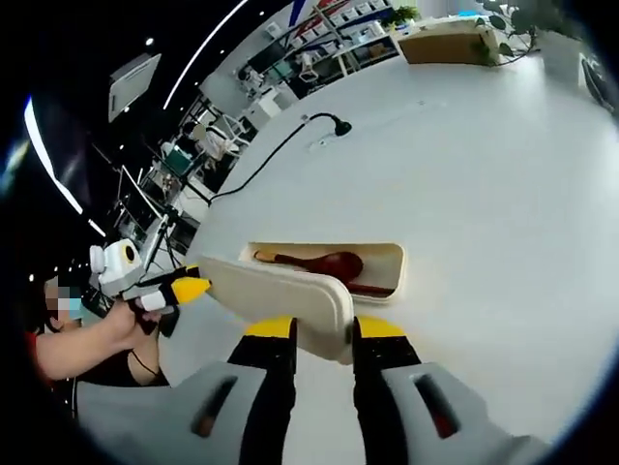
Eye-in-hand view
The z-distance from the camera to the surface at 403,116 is 31.1 centimeters.
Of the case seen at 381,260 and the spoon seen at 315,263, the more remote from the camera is the spoon.
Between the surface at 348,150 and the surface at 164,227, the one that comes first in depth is the surface at 348,150.
